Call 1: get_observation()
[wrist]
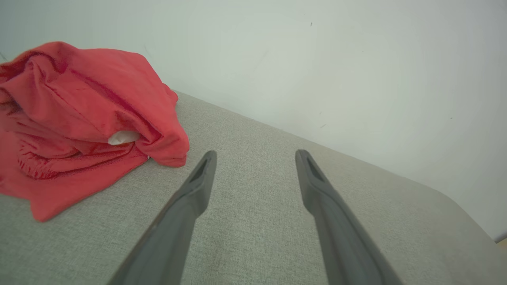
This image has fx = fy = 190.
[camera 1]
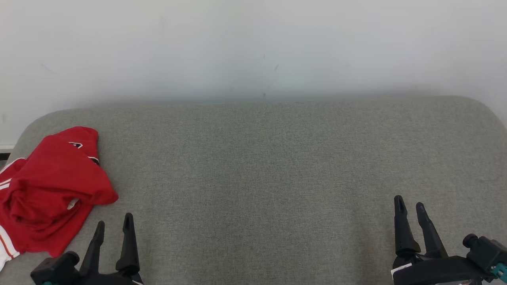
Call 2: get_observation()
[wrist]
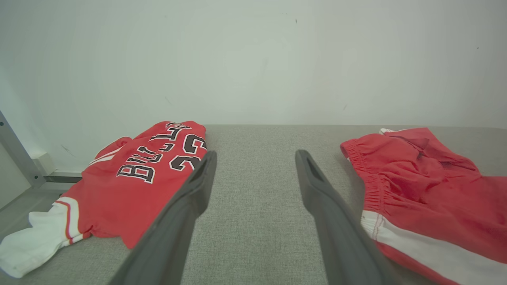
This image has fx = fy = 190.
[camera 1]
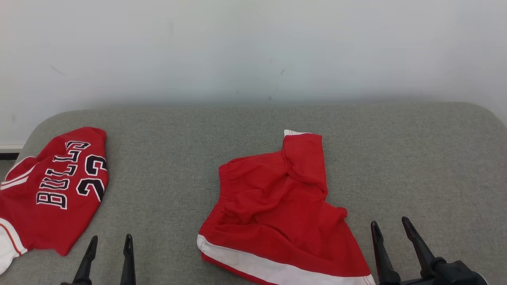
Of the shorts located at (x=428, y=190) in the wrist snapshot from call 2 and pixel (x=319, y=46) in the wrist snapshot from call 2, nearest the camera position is the shorts located at (x=428, y=190) in the wrist snapshot from call 2.
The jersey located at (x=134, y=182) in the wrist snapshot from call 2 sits 25.8 cm from the camera.
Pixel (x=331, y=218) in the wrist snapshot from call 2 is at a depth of 6.9 cm.
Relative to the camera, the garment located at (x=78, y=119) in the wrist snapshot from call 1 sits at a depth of 15.5 cm.
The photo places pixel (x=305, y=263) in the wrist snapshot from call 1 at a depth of 20.7 cm.
